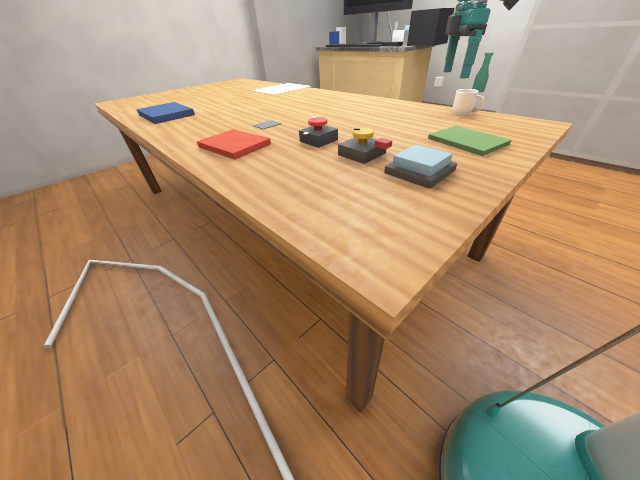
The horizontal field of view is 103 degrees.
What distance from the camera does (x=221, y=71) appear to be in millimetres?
3221

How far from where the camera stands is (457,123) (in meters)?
1.10

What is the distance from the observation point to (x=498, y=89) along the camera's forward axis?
3375mm

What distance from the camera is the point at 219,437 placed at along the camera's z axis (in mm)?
899

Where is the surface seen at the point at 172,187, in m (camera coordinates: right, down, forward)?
(-1.391, -0.495, 2.408)

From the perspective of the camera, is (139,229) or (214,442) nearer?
(214,442)

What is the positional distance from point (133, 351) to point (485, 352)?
1.55 metres

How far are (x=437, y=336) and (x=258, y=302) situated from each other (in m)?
0.88

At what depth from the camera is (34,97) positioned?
2.29 metres

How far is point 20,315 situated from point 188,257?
847mm

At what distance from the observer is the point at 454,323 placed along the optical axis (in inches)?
46.77

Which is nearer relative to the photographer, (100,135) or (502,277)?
(502,277)

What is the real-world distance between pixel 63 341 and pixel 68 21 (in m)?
2.78

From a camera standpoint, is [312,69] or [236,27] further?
[312,69]

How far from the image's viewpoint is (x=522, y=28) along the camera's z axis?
2961 mm

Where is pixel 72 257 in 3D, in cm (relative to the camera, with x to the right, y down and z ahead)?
(-164.5, 11.6, 169.7)

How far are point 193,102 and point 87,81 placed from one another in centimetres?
168.0

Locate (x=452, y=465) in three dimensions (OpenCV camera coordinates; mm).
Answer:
(363, 618, 699)

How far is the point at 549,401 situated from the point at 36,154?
13.178 feet

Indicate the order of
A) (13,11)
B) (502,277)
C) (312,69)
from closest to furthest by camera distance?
(502,277) < (13,11) < (312,69)

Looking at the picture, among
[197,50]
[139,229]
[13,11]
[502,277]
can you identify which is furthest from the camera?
[197,50]

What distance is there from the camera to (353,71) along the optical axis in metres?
3.40

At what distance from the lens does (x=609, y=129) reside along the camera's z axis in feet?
6.97
